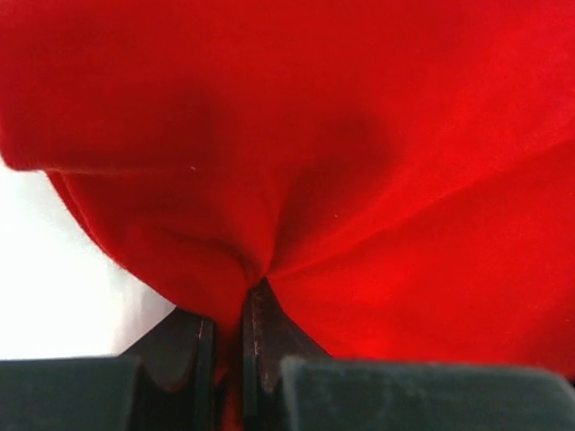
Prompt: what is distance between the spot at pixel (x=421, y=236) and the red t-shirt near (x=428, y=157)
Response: 0.028 meters.

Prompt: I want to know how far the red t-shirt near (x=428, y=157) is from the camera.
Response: 0.129 meters.

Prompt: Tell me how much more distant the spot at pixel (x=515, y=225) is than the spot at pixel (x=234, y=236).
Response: 0.042 meters.

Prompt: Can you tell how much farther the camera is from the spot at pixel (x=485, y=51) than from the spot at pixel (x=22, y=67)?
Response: 0.033 meters.

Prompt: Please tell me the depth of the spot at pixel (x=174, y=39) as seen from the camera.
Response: 0.097 meters.

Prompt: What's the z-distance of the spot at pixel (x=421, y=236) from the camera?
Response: 0.146 meters.

